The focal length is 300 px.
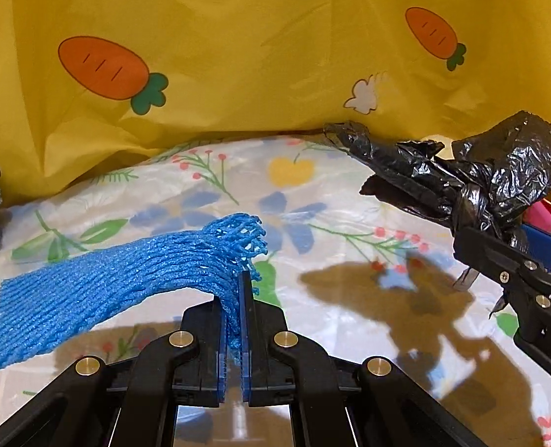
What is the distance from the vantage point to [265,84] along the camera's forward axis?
0.357 meters

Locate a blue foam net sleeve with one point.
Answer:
(119, 289)

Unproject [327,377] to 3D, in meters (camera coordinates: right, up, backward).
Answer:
(0.013, -0.037, -0.065)

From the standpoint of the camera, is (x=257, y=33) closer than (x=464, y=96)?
Yes

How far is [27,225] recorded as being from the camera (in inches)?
10.97

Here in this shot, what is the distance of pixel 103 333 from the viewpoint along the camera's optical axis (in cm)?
20.6

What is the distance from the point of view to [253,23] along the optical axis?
0.955 ft

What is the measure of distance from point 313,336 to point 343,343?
2.4 centimetres

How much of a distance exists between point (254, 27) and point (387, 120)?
263mm

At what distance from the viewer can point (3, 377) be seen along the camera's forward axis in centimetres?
14.4

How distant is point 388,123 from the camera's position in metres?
0.458

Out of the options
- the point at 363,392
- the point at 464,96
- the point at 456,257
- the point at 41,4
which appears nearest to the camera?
the point at 363,392

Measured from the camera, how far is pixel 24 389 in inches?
5.68

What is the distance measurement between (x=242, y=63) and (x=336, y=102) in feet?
0.459

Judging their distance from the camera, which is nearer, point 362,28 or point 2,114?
point 2,114

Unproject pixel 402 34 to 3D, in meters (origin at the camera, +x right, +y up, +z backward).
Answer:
(0.240, 0.327, -0.421)

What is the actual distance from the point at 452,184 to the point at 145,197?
323 mm

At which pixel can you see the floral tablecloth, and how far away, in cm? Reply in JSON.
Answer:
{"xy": [335, 210], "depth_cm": 34.4}

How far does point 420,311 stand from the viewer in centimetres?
24.2

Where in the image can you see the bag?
(497, 171)

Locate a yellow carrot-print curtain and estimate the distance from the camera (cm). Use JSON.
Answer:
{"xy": [237, 18], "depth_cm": 28.7}
